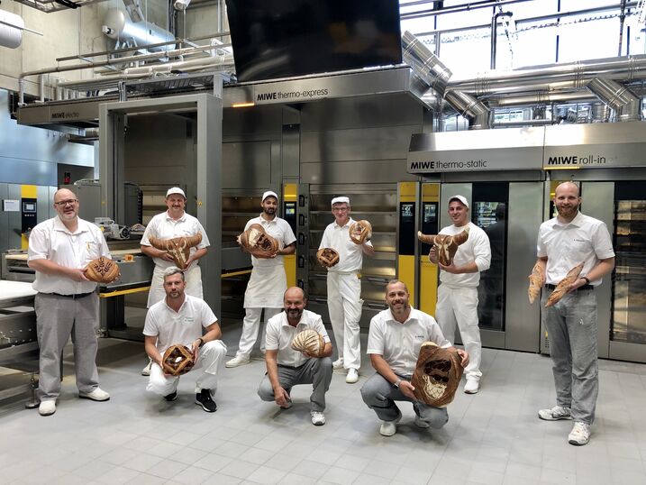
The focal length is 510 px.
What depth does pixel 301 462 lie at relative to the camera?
299 cm

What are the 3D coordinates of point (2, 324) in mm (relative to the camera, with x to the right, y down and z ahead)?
(-2346, 603, 3695)

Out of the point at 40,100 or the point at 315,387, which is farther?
the point at 40,100

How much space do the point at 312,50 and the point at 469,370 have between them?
357 cm

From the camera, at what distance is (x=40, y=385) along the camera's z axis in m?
3.79

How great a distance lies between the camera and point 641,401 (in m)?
4.12

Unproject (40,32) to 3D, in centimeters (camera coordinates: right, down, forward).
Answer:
(-468, -349, 838)

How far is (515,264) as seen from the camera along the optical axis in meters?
5.70

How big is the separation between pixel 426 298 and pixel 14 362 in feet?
14.1

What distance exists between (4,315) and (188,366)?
146 cm

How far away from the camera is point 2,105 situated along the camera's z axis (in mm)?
7957

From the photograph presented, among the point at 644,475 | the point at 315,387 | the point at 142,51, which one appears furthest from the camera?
the point at 142,51

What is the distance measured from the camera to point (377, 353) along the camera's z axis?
3352mm

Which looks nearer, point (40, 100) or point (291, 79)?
point (291, 79)

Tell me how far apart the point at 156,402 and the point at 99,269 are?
1.12 metres

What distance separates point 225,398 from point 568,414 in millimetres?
2595

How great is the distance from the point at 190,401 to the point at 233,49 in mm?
3859

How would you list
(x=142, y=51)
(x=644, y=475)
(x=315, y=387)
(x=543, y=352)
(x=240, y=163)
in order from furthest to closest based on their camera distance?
1. (x=142, y=51)
2. (x=240, y=163)
3. (x=543, y=352)
4. (x=315, y=387)
5. (x=644, y=475)

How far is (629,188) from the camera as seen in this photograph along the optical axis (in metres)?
5.19

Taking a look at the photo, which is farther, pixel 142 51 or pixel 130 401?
pixel 142 51

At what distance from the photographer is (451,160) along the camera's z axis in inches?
221

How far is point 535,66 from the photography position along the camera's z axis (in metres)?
5.36

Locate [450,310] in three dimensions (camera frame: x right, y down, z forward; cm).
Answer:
(116, 62, 459)
